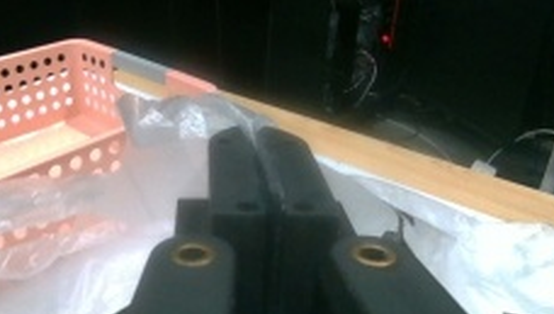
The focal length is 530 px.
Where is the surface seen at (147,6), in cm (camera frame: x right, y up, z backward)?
(-38.9, 44.9, -153.7)

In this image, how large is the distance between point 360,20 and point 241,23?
63.2 centimetres

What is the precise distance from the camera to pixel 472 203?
18.12 inches

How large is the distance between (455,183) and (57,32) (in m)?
1.21

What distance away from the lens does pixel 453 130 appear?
6.531 ft

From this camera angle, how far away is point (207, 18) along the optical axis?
1.59 metres

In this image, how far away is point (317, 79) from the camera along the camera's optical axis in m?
1.73

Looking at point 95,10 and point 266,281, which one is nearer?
point 266,281

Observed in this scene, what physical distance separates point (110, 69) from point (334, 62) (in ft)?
5.09

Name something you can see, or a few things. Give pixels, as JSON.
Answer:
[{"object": "film", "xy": [168, 120]}]

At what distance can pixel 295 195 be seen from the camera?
0.09m

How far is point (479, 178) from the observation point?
50.3 cm

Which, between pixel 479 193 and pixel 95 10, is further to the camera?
pixel 95 10

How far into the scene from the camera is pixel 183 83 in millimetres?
422

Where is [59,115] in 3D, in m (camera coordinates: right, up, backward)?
(-0.226, 0.043, -0.526)

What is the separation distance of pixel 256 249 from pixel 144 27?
159.9 centimetres

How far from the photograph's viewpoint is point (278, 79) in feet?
5.21

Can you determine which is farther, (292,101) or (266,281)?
(292,101)
